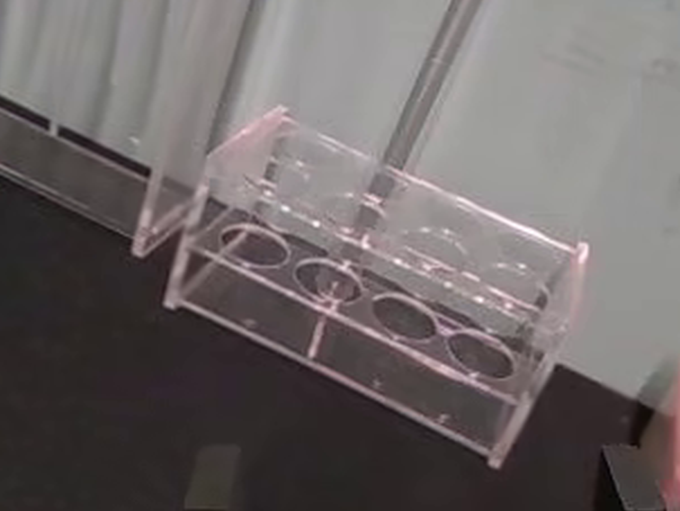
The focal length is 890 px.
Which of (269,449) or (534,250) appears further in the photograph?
(534,250)

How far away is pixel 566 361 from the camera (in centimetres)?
43.8

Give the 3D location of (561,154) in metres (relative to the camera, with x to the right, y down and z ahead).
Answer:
(0.100, -0.046, 0.394)

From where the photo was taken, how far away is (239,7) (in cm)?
41.0

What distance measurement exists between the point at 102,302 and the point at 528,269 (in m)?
0.19

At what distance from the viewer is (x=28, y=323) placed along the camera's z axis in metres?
0.35

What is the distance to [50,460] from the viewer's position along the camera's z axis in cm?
30.0

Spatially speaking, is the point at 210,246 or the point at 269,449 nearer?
the point at 269,449

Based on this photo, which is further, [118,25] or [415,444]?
[118,25]

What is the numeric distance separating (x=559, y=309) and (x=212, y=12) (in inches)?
8.27

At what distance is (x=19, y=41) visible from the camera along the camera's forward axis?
0.47 metres

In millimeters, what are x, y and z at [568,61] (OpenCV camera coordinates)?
(99, -84, 375)

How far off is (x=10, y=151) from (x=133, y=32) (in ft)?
0.28

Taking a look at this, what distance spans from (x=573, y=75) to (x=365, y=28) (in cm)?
9.6

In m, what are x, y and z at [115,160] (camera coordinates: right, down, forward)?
(-0.116, -0.049, 0.463)

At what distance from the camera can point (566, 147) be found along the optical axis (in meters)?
0.39

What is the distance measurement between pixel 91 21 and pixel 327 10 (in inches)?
5.05

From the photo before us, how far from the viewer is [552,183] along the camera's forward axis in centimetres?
40.1

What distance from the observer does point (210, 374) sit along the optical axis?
14.00 inches

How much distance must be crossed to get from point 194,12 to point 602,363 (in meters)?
0.26

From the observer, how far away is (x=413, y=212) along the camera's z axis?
42.1cm
